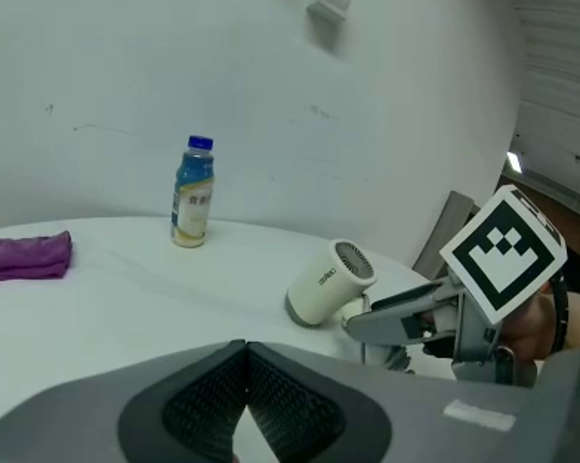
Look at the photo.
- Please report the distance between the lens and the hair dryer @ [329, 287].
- About 26.4 centimeters.
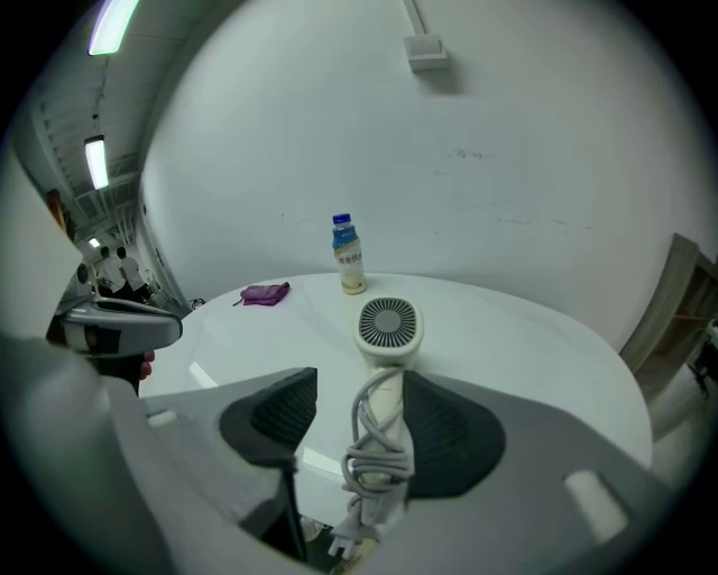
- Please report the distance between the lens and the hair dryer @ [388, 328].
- About 15.8 centimeters.
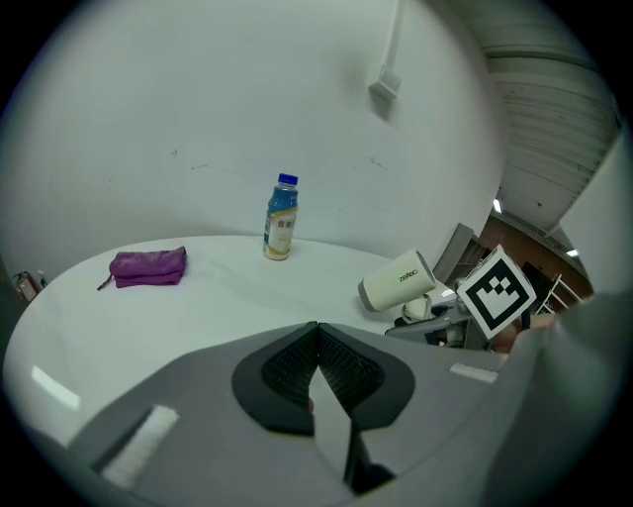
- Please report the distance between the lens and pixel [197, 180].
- About 31.8 centimeters.
